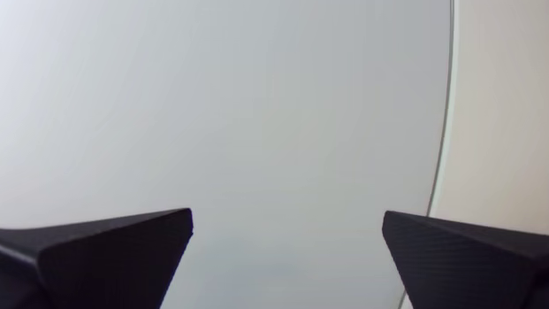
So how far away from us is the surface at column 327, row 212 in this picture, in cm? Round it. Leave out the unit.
49
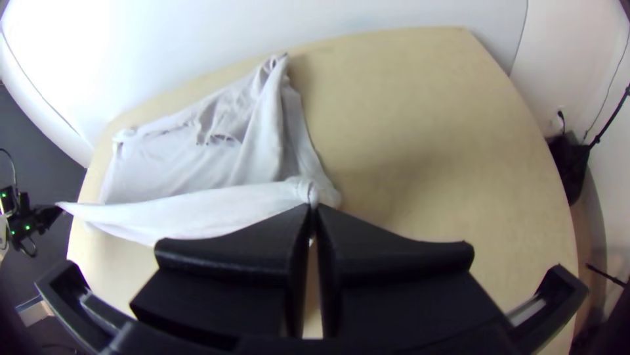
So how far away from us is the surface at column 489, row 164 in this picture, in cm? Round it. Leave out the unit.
20
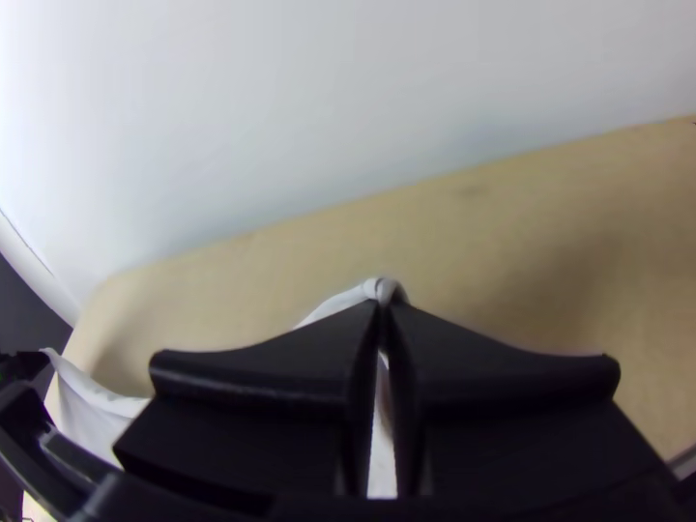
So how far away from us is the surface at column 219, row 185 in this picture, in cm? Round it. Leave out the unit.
43
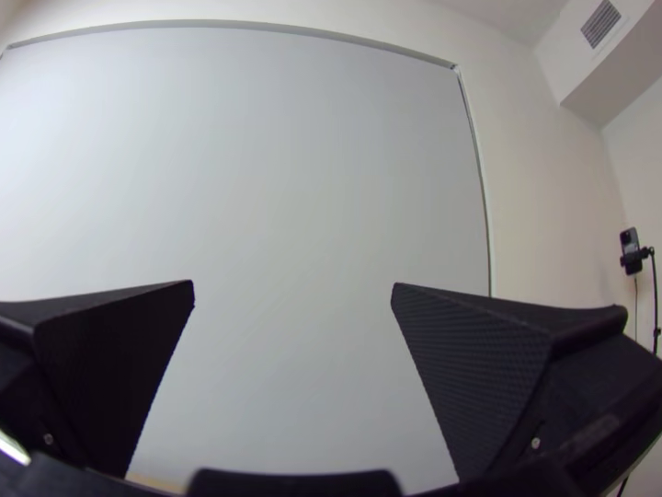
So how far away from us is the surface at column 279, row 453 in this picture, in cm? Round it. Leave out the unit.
54
